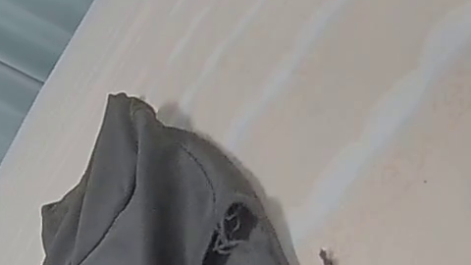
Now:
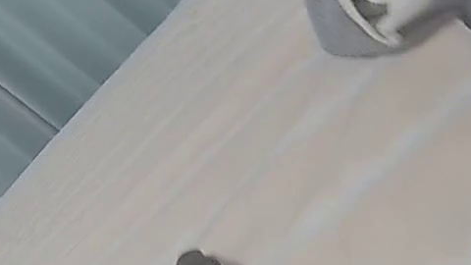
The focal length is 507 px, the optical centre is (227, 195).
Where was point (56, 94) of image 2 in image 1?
[35, 51]
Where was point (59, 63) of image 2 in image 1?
[33, 22]
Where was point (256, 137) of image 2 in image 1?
[158, 22]
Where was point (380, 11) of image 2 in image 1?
out of view
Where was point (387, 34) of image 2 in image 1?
out of view
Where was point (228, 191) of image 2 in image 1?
[141, 60]
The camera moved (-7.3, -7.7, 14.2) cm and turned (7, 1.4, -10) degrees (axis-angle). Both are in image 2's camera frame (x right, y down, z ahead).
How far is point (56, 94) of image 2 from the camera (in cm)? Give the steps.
In image 1: (35, 51)
Lens distortion: too large to triangulate
Depth by eye ≈ 148.5 cm
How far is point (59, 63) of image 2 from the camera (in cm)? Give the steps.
In image 1: (33, 22)
Lens distortion: too large to triangulate
Depth by eye ≈ 143.4 cm
